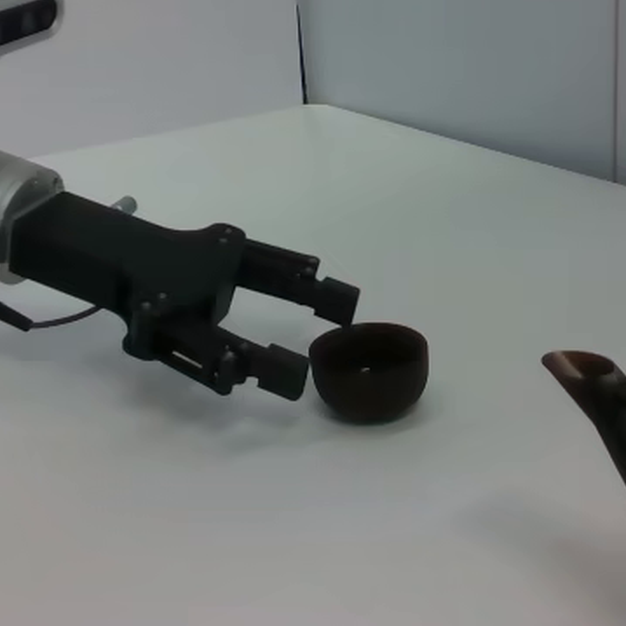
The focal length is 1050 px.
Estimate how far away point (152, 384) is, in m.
0.498
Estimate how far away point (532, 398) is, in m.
0.464
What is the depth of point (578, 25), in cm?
75.3
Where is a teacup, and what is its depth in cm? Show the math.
Position in the image: (370, 375)
Edge pixels: (313, 374), (428, 374)
Apparent size = 428 - 313 = 115 px
True size ≈ 4.9 cm
Depth = focal length · true size / apparent size = 1050 · 4.9 / 115 = 44.7 cm
